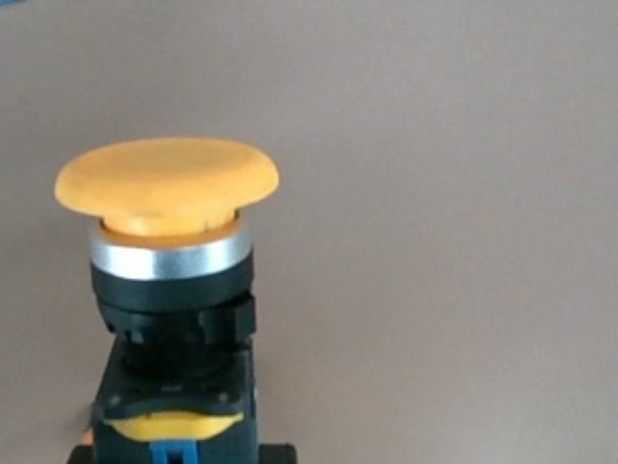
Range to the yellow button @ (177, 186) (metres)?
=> 0.131 m.
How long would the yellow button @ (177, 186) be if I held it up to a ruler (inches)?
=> 1.5 in.
